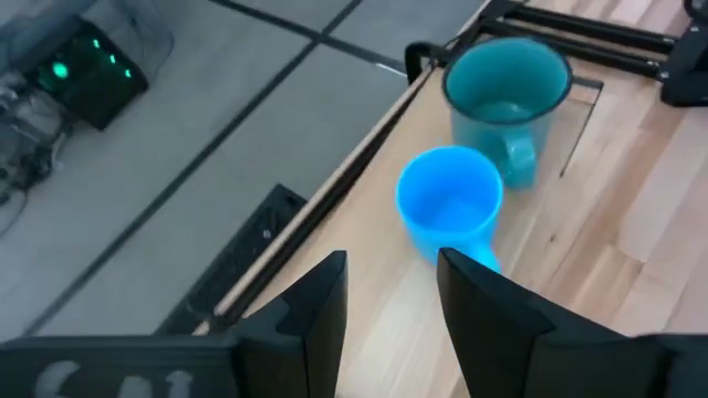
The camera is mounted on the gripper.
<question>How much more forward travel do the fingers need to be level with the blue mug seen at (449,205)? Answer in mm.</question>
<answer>265 millimeters.</answer>
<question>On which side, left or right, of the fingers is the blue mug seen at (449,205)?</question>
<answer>Right.</answer>
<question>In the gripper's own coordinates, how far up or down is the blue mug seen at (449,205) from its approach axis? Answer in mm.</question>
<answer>79 millimeters down.</answer>
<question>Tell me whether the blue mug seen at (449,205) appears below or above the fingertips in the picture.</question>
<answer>Above.</answer>
